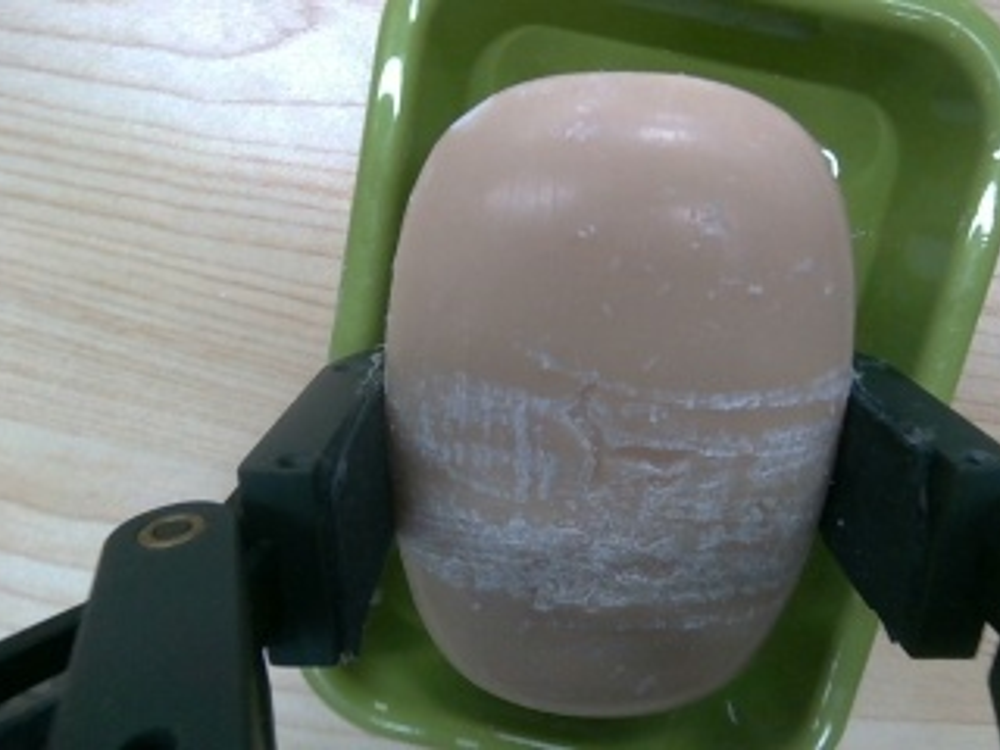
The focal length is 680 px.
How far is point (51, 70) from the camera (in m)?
0.133
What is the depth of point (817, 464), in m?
0.079
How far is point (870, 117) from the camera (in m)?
0.118
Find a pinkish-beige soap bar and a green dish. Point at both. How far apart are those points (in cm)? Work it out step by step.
Pinkish-beige soap bar: pixel (620, 314), depth ≈ 6.8 cm
Green dish: pixel (895, 76), depth ≈ 11.0 cm
Difference in the image plane ≈ 6.5 cm
Depth difference = 11.0 − 6.8 = 4.2 cm
Straight-line distance = √(difference in the image plane² + depth difference²) = √(6.5² + 4.2²) = 7.7 cm
